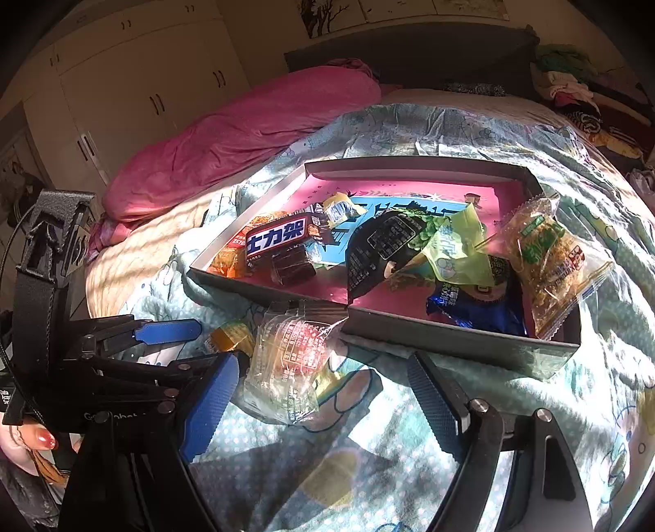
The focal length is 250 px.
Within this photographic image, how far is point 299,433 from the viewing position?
4.97 inches

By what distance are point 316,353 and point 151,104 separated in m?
2.593

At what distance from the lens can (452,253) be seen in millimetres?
140

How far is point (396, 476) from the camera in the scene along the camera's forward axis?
98mm

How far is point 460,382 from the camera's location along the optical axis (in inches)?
4.60

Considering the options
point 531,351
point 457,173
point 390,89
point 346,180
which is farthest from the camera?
point 390,89

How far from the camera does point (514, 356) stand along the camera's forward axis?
0.096 m

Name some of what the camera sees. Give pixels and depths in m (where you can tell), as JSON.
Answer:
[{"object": "shallow grey cardboard box", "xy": [458, 339], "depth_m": 0.108}, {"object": "dark blue pouch", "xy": [475, 305], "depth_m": 0.116}, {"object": "clear crinkled wrapper", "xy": [286, 360]}]

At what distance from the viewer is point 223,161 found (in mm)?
564

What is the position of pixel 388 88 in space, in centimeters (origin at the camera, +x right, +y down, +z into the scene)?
(45.5, -142.4, 134.6)

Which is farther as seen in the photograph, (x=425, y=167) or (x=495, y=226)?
(x=425, y=167)

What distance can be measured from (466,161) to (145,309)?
39.9 cm

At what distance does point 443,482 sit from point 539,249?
0.412 feet

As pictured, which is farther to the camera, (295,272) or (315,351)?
(295,272)

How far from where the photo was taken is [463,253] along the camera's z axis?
137 millimetres

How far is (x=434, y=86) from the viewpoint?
1228 mm

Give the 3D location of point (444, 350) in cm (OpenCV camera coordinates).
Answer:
(6.4, 3.4, 12.1)

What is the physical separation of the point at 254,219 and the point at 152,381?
0.655 ft
